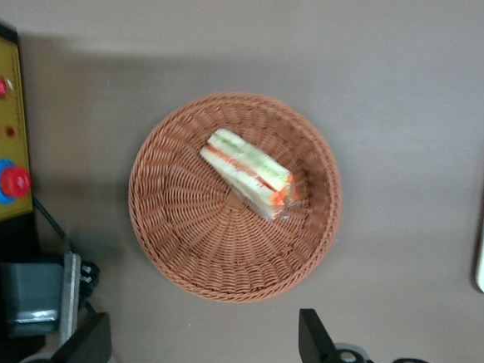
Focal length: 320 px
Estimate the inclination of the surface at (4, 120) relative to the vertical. 3 deg
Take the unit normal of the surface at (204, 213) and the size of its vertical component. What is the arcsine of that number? 88 deg
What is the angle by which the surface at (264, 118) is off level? 58 deg
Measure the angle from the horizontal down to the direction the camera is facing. 84 deg
